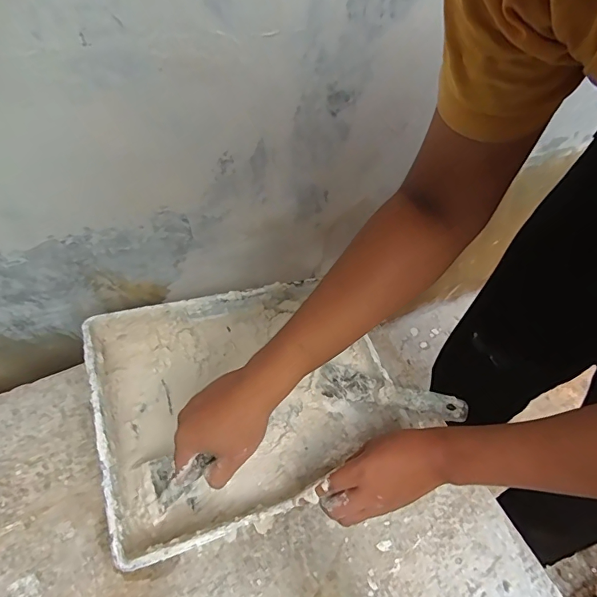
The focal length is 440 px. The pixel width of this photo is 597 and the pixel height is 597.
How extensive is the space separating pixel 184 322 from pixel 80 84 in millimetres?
304

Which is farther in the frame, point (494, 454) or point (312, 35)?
point (312, 35)

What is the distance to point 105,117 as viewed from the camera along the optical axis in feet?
1.467

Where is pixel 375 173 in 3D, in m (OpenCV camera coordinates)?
(0.126, -0.204, 0.710)

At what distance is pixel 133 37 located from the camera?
407 millimetres

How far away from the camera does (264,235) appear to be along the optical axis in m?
0.707

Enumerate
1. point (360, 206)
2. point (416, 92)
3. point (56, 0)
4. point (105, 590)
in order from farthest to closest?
1. point (360, 206)
2. point (416, 92)
3. point (105, 590)
4. point (56, 0)

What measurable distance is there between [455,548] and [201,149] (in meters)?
0.568

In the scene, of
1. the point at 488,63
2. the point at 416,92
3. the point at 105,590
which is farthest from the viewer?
the point at 416,92

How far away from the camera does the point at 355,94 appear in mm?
582

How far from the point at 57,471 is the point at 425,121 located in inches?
27.14

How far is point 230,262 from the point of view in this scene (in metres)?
0.716

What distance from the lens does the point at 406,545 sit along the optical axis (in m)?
0.514

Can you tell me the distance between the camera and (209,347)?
23.19 inches

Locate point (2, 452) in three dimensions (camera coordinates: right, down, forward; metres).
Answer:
(-0.350, 0.182, 0.515)

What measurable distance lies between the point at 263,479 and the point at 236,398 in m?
0.169

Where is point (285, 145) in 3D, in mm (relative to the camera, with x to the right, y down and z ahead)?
(-17, -207, 588)

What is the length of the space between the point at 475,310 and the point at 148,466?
0.537 m

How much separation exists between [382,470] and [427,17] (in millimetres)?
541

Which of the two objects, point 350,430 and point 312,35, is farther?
point 350,430

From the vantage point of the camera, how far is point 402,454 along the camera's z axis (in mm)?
441

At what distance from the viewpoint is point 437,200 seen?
39.0 cm

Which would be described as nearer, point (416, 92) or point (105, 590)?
point (105, 590)
